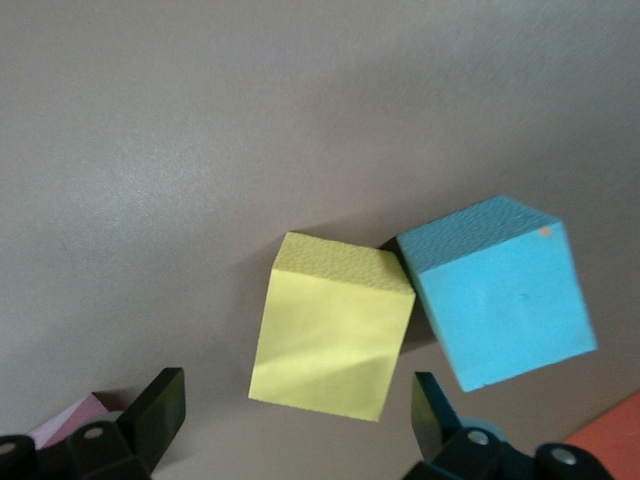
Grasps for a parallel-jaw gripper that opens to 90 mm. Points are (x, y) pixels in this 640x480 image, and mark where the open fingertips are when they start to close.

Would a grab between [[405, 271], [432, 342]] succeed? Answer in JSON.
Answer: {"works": false, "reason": "too_narrow"}

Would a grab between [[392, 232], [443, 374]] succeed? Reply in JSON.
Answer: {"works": true}

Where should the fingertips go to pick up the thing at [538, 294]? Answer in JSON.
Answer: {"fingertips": [[391, 227], [408, 351]]}

